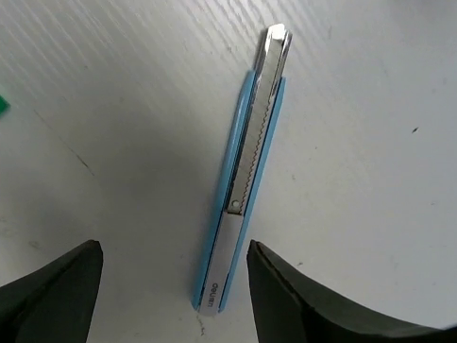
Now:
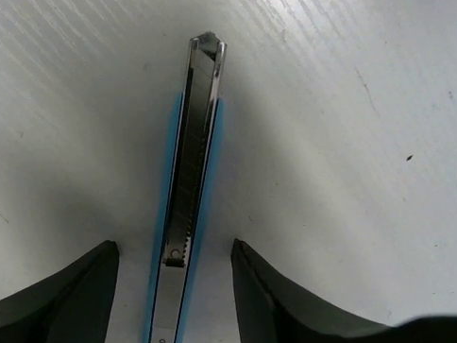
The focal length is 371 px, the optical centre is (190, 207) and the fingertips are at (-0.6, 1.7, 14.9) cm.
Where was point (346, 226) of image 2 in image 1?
[366, 186]
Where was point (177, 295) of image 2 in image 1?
[233, 241]
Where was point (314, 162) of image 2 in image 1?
[345, 132]
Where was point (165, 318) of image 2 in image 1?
[220, 264]
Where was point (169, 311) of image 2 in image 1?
[224, 257]
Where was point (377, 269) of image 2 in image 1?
[387, 224]
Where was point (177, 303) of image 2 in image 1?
[232, 249]
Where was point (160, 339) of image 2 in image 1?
[214, 283]
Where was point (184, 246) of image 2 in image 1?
[243, 197]
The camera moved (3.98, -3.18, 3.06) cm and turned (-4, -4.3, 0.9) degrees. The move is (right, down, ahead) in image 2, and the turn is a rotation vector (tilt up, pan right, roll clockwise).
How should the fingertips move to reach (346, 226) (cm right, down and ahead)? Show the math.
In image 1: (366, 186)
Lens distortion: small
Without the rotation = (366, 186) rotated by (4, 4.3, -0.9) degrees = (402, 155)
Parallax in y = 155 - 226 = -71 px
Pixels from centre = 155 - 207 = -52 px
Depth = (focal length · move down - pixels from centre · move ahead) / parallax = (371 · (-3.18) - (-52) · 3.06) / (-71) = (-1179.78 - (-159.12)) / (-71) = -1020.66 / (-71) = 14.4 cm
Right of the camera = (x - centre x) · depth / focal length = (346 - 190) · 14.4 / 371 = 6.1 cm
Down from the camera = (y - centre y) · depth / focal length = (226 - 207) · 14.4 / 371 = 0.7 cm
From the fingertips = (right, down, depth) - fingertips = (6.1, 0.7, 14.4) - (-0.6, 1.7, 14.9) = (6.7, -1.0, -0.5) cm
If I closed now, would that point be between the fingertips? no
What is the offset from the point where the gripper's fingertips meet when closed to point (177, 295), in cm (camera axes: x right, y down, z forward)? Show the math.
In image 1: (233, 241)
Lens distortion: small
Without the rotation = (233, 241) rotated by (4, 4.3, -0.9) degrees = (262, 214)
Parallax in x = 262 - 177 = 85 px
Pixels from centre = 262 - 190 = 72 px
Depth = (focal length · move right - pixels from centre · move ahead) / parallax = (371 · 3.98 - 72 · 3.06) / 85 = (1476.58 - 220.32) / 85 = 1256.26 / 85 = 14.8 cm
Right of the camera = (x - centre x) · depth / focal length = (177 - 190) · 14.8 / 371 = -0.5 cm
Down from the camera = (y - centre y) · depth / focal length = (295 - 207) · 14.8 / 371 = 3.5 cm
From the fingertips = (right, down, depth) - fingertips = (-0.5, 3.5, 14.8) - (-0.6, 1.7, 14.9) = (0.1, 1.8, -0.1) cm
If I closed now, would that point be between the fingertips? maybe
